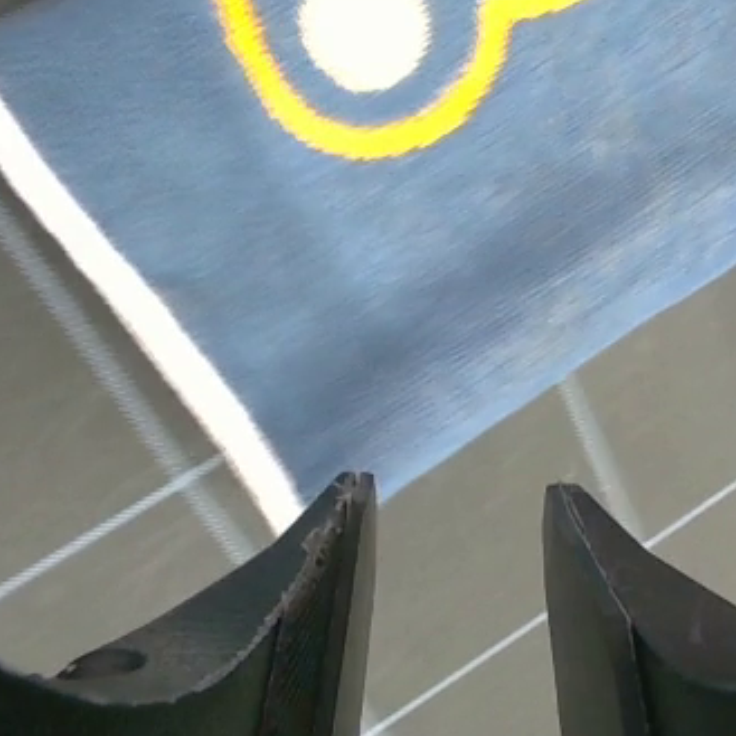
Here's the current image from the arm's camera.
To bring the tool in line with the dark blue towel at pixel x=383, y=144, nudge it left.
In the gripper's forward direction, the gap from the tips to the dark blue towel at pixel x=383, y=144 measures 86 mm.
